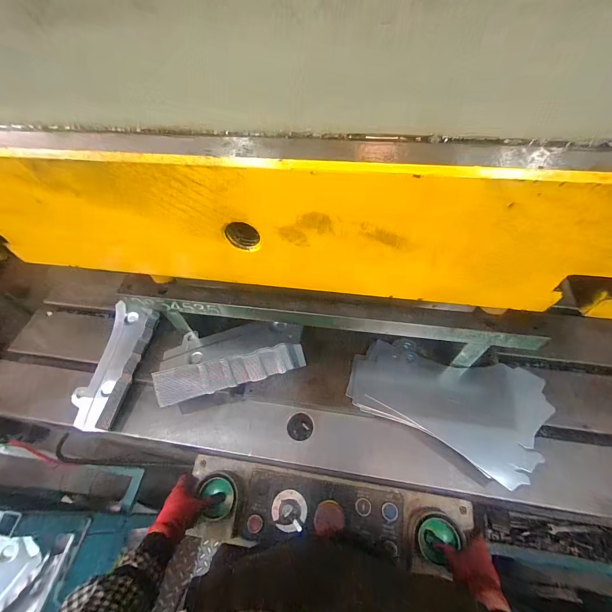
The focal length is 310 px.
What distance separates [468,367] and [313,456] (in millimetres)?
357

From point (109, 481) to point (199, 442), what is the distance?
1.274 m

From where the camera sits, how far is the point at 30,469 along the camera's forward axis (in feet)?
5.193

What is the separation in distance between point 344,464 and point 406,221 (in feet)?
1.817

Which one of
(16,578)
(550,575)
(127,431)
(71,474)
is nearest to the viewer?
(127,431)

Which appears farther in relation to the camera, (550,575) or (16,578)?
(550,575)

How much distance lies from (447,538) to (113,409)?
0.697 meters

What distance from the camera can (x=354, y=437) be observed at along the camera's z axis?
0.596m

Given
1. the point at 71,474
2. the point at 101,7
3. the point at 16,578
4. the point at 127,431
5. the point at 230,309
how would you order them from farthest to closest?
the point at 71,474, the point at 16,578, the point at 127,431, the point at 230,309, the point at 101,7

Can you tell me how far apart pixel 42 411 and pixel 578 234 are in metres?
0.983

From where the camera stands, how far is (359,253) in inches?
7.30

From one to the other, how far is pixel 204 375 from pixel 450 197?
1.768 ft

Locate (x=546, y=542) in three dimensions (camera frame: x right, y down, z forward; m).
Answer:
(0.575, 0.564, 0.730)

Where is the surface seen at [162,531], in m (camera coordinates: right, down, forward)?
(-0.221, 0.348, 0.472)

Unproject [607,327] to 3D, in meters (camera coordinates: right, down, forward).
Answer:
(0.685, 0.049, 0.694)

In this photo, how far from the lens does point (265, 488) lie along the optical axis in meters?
0.613

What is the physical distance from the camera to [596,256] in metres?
0.158

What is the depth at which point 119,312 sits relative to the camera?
2.488 ft

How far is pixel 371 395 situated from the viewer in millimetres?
602

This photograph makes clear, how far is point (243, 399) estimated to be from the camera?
652mm

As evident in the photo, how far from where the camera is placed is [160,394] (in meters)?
0.580

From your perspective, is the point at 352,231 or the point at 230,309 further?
the point at 230,309

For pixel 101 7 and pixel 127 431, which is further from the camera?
pixel 127 431
